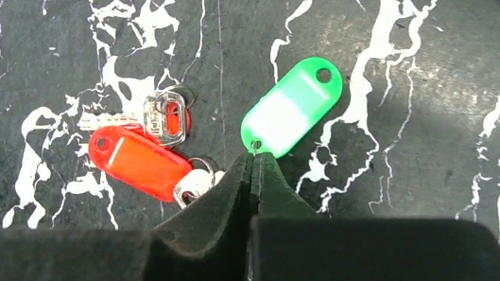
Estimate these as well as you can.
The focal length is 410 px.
**With left and right reversed by mistake, which of the green key at <292, 106> or the red key at <138, 163> would be picked as 'the one on the left'?
(A) the red key
(B) the green key**
B

**From the camera's view, to sweep the red key at <138, 163> away from the gripper, do you sweep to the right?
(A) yes
(B) no**
B

**If you crop this photo from the top edge downward, is the red key at <138, 163> the last of the two to be cut away, compared with the green key at <292, 106>?
(A) yes
(B) no**
A

**A person stands opposite the camera, facing it. Is 'reach left from the silvery blade at <115, 121>' the right advice for getting the green key at <292, 106>?
(A) yes
(B) no**
A

**Suppose a camera move to centre the silvery blade at <115, 121> is too small. Which side of centre will the silvery blade at <115, 121> still be on, left or right?
(A) left
(B) right**
A

